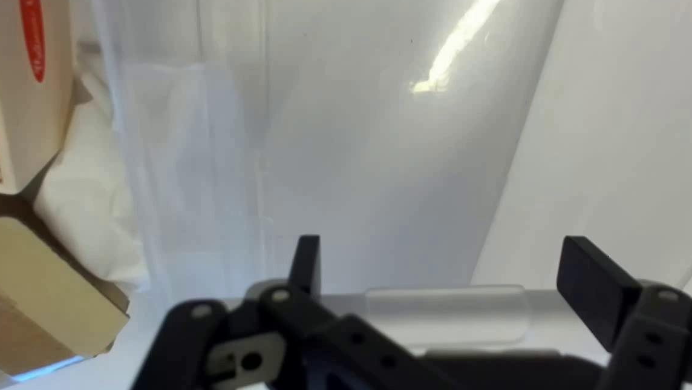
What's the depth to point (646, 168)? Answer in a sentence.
The distance from the camera to point (646, 168) is 27.5 cm.
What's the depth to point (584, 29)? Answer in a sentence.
The distance from the camera to point (584, 29) is 22.3 cm.
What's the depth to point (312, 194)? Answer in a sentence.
The distance from the camera to point (312, 194) is 26.8 cm.
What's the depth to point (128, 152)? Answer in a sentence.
The distance from the camera to point (128, 152) is 22.4 cm.
